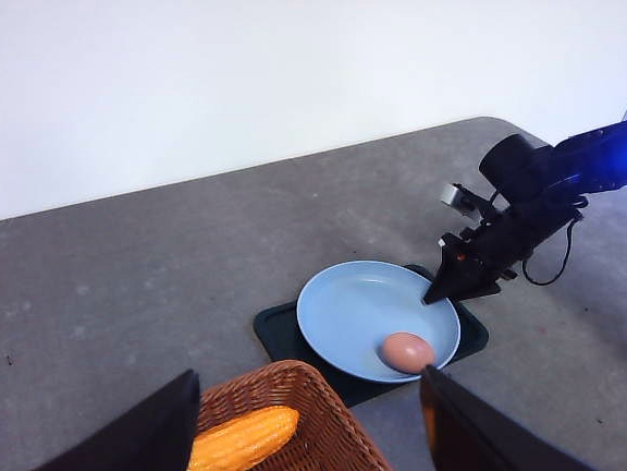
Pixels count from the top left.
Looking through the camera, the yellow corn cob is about 43.8cm away.
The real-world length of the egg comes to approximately 6.1cm.
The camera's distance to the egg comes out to 55.6cm.
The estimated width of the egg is 4.2cm.
